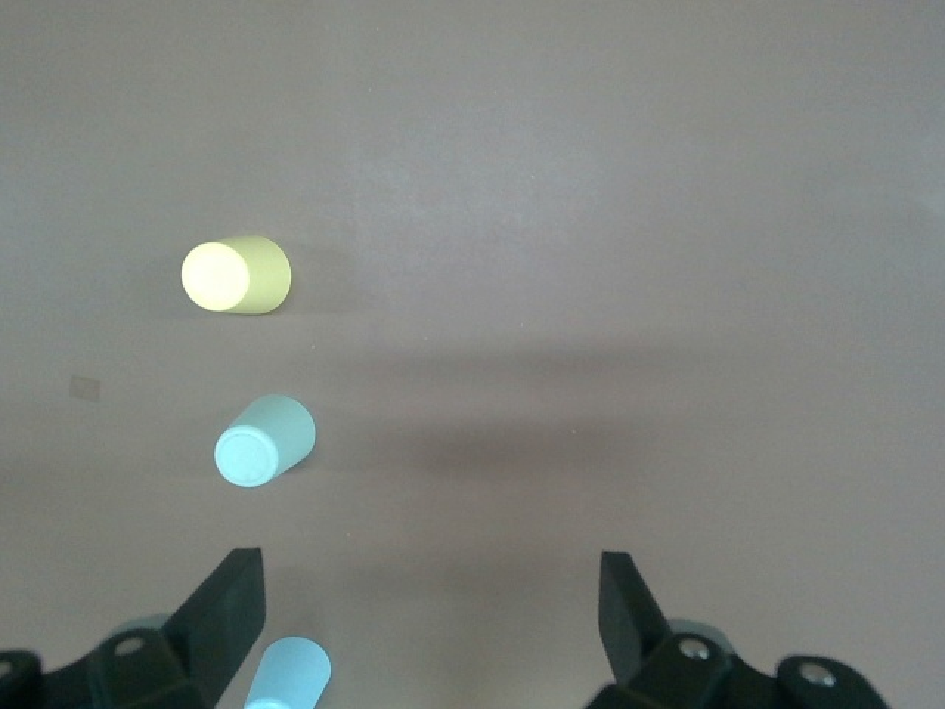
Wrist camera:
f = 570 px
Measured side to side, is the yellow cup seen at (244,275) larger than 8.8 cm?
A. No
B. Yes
A
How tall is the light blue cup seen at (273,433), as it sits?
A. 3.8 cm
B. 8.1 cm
B
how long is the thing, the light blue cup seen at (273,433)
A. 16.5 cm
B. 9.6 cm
B
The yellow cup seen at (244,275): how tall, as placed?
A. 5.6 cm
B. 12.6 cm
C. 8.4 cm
C
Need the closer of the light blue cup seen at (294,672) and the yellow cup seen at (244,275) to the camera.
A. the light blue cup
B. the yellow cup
B
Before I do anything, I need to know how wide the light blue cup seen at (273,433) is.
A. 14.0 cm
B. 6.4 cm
B
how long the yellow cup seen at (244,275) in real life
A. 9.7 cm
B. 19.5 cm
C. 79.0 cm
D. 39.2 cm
A
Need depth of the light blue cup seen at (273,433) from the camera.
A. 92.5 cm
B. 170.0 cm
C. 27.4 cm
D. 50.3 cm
D
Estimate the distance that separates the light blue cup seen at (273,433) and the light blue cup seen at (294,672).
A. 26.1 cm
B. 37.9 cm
A
